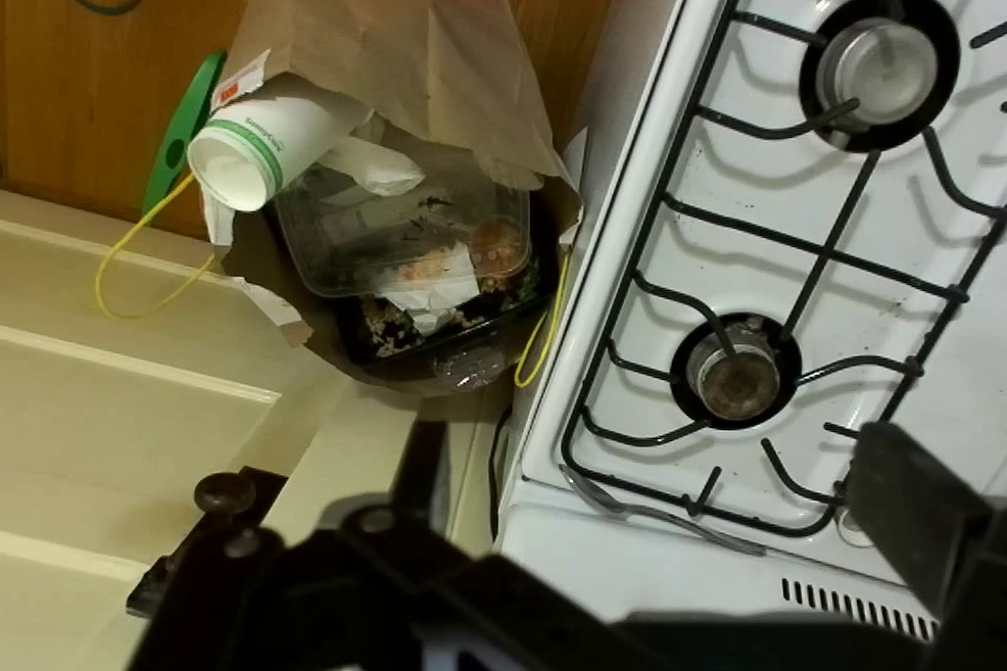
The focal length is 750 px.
The overall length of the white cup works out to 0.12 m.
